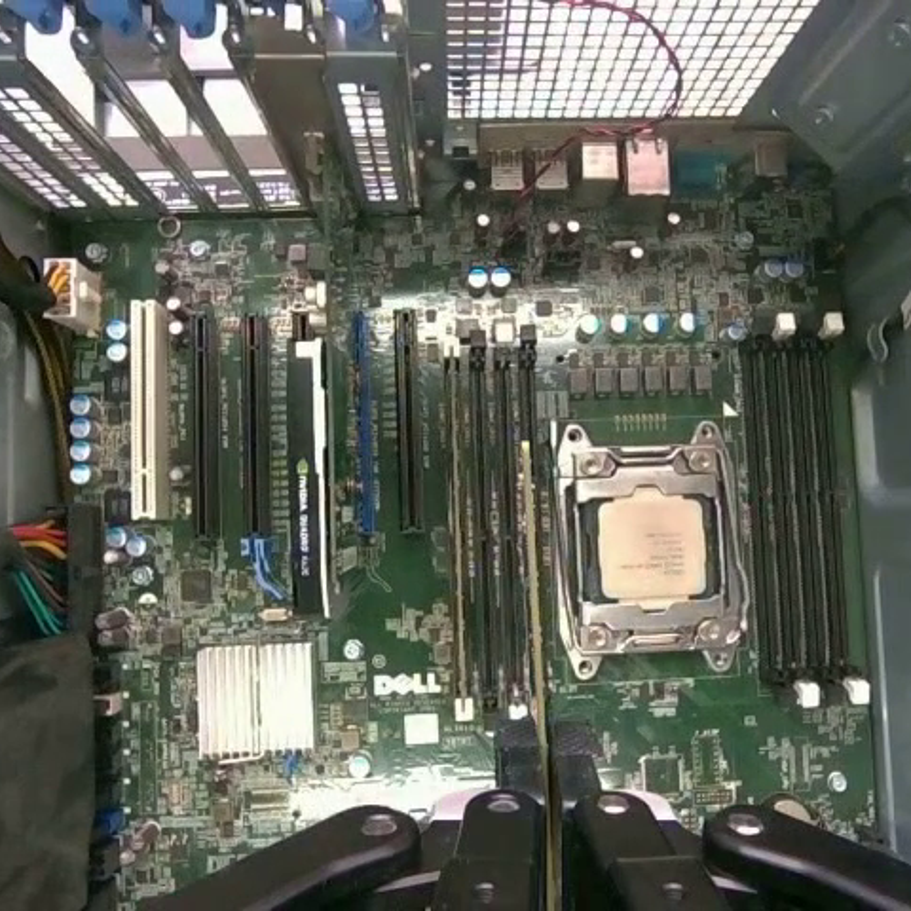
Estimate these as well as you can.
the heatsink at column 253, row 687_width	4.3 centimeters.
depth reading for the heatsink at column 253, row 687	28.9 centimeters.
